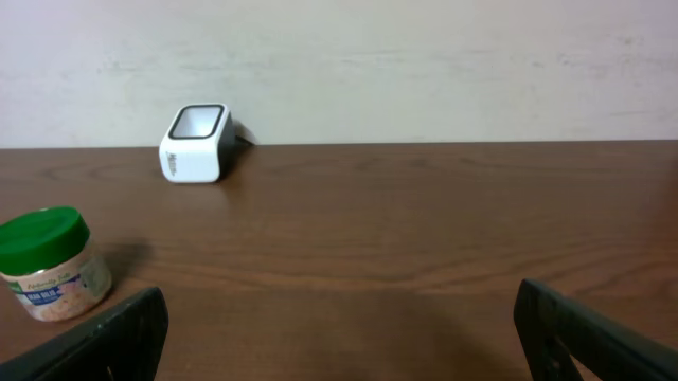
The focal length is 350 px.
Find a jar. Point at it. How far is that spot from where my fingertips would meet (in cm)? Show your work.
Where the fingertips would meet: pixel (335, 315), depth ≈ 9.5 cm
Jar: pixel (55, 273), depth ≈ 27.8 cm
Ahead = object depth - fingertip depth = 27.8 - 9.5 = 18.3 cm
Right of the fingertips ≈ -22.9 cm
Down from the fingertips ≈ 3.4 cm
Straight-line distance = √(ahead² + right² + down²) = √(18.3² + (-22.9)² + 3.4²) = 29.5 cm
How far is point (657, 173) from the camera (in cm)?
47.5
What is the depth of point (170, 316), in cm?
30.1
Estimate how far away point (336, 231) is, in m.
0.395
